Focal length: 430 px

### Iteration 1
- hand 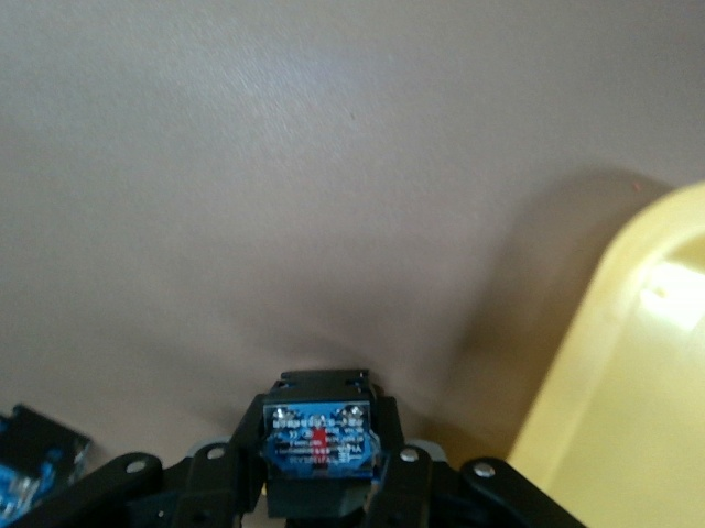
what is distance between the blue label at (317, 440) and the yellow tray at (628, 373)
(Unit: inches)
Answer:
4.4 inches
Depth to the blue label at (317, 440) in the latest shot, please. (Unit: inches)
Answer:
5.0 inches

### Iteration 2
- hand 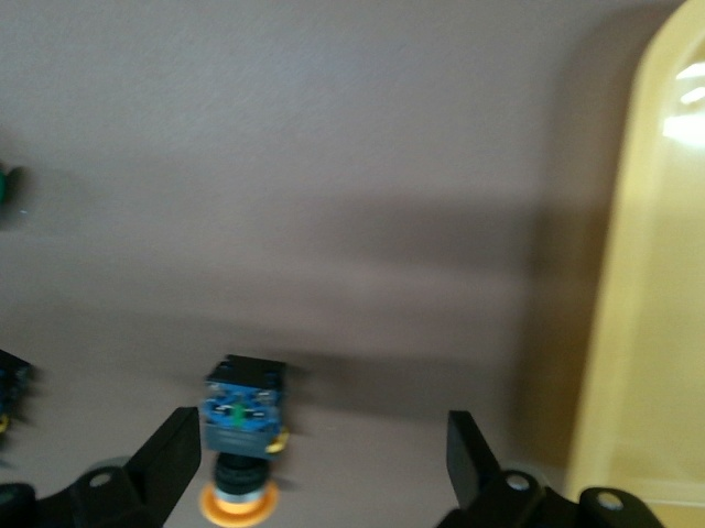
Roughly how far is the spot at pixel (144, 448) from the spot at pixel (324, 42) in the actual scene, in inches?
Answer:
6.5 inches
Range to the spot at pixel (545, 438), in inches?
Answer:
8.5 inches
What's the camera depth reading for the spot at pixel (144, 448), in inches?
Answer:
4.8 inches
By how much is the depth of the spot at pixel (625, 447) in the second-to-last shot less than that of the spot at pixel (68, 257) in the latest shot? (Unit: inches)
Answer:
2.4 inches

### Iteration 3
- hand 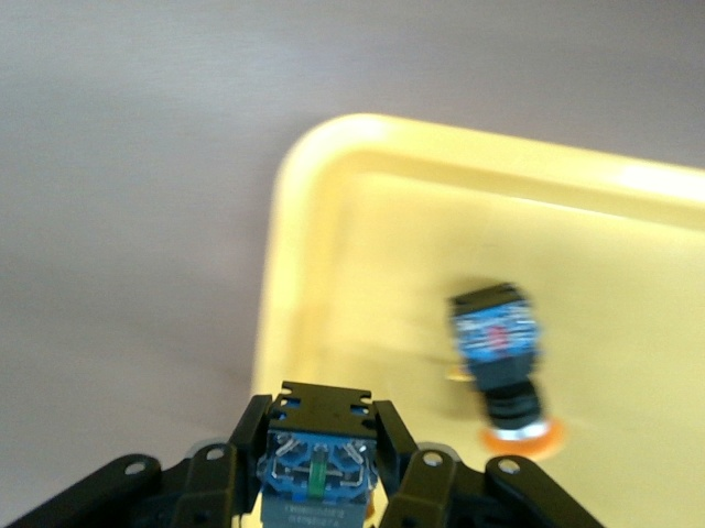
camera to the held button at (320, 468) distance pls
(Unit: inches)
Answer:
4.9 inches
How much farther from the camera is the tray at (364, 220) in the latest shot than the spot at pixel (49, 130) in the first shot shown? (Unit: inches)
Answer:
2.2 inches
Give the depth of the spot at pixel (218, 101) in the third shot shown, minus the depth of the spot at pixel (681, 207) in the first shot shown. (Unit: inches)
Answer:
2.9 inches
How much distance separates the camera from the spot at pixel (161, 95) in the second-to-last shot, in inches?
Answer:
7.5 inches
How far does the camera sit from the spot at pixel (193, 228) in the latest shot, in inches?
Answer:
8.5 inches
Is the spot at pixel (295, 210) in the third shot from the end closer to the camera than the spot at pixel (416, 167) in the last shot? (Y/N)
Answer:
Y
